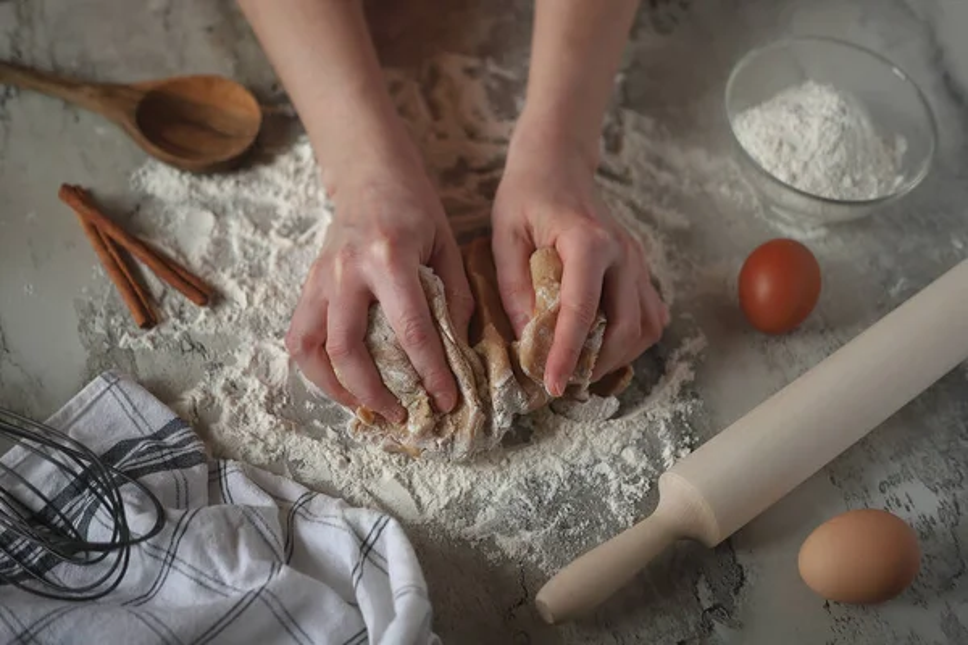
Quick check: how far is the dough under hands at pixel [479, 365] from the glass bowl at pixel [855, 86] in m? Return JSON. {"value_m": 0.301}
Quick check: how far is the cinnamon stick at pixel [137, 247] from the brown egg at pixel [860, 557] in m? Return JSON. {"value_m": 0.379}
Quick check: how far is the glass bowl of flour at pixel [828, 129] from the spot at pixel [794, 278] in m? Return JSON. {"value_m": 0.105}
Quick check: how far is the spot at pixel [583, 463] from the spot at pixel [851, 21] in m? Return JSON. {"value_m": 0.350}
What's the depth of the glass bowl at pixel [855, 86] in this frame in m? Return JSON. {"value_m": 0.774}
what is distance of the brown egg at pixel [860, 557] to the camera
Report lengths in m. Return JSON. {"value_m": 0.598}
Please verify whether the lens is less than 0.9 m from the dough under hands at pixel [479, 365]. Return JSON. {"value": true}
